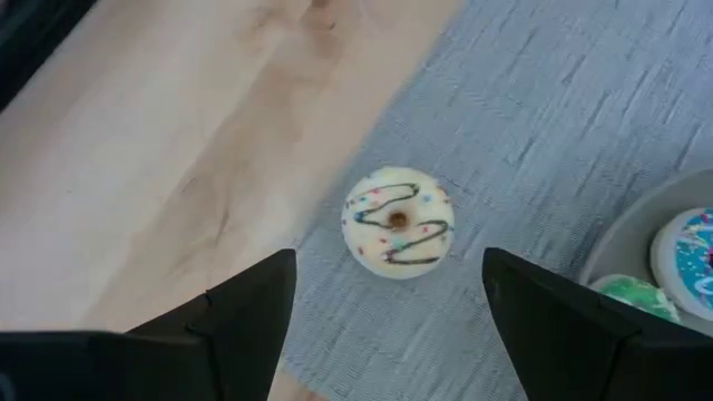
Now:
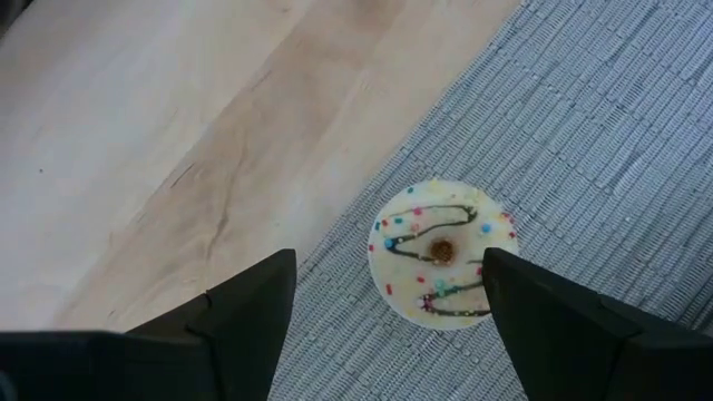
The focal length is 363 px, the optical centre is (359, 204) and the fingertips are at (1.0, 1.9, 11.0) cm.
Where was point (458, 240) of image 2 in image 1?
[408, 209]
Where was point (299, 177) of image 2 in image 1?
[281, 177]
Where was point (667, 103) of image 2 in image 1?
[551, 98]
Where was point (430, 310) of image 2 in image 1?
[392, 261]
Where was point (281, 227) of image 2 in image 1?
[272, 217]
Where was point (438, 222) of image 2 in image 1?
[392, 197]
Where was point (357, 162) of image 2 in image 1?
[326, 161]
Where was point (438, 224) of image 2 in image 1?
[392, 199]
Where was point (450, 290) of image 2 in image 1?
[406, 245]
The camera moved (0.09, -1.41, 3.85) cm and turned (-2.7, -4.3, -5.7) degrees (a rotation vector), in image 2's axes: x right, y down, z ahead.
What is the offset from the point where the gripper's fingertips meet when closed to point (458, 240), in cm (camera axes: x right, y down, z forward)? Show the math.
Match in image 1: (408, 209)
Lens distortion: small
Without the rotation = (408, 209) rotated by (2.7, 4.3, 5.7) degrees = (436, 198)
Disparity in y = 198 - 240 = -42 px
Pixels from centre = 198 - 204 = -6 px
Depth = (focal length * move down - pixels from centre * move ahead) / disparity = (363 * (-1.41) - (-6) * 3.85) / (-42) = (-511.83 - (-23.1)) / (-42) = -488.73 / (-42) = 11.6 cm
Right of the camera = (x - centre x) * depth / focal length = (458 - 359) * 11.6 / 363 = 3.2 cm
Down from the camera = (y - centre y) * depth / focal length = (240 - 204) * 11.6 / 363 = 1.2 cm
From the fingertips = (right, down, depth) - fingertips = (3.2, 1.2, 11.6) - (1.0, 1.9, 11.0) = (2.2, -0.7, 0.6) cm
Between the fingers? maybe
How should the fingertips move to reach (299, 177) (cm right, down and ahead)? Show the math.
Match in image 1: (281, 177)
Lens distortion: small
Without the rotation = (281, 177) rotated by (2.7, 4.3, 5.7) degrees = (313, 154)
Disparity in y = 154 - 177 = -23 px
Pixels from centre = 154 - 204 = -50 px
Depth = (focal length * move down - pixels from centre * move ahead) / disparity = (363 * (-1.41) - (-50) * 3.85) / (-23) = (-511.83 - (-192.5)) / (-23) = -319.33 / (-23) = 13.9 cm
Right of the camera = (x - centre x) * depth / focal length = (299 - 359) * 13.9 / 363 = -2.3 cm
Down from the camera = (y - centre y) * depth / focal length = (177 - 204) * 13.9 / 363 = -1.0 cm
From the fingertips = (right, down, depth) - fingertips = (-2.3, -1.0, 13.9) - (1.0, 1.9, 11.0) = (-3.3, -2.9, 2.9) cm
Between the fingers? no
